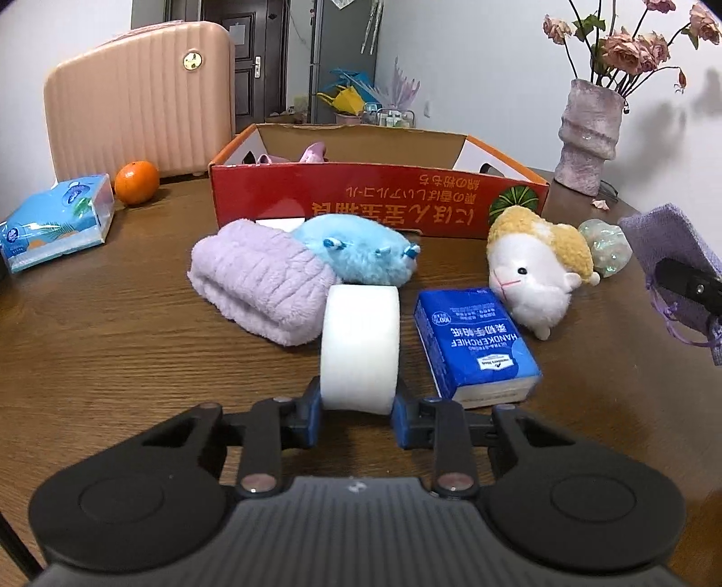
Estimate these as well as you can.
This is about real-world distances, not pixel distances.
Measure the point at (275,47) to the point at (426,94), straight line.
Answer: About 310 centimeters.
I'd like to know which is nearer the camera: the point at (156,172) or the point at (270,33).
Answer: The point at (156,172).
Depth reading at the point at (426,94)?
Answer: About 166 centimeters.
